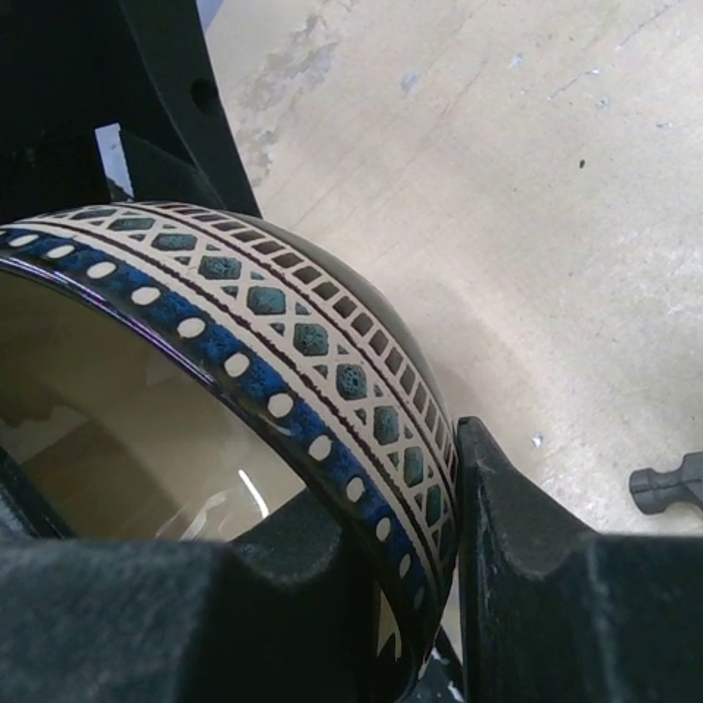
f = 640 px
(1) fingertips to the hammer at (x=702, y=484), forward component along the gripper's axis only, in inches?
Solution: roughly 1.0 inches
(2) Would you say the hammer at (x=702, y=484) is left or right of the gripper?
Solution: right
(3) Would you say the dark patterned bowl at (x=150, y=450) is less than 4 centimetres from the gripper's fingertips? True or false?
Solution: false
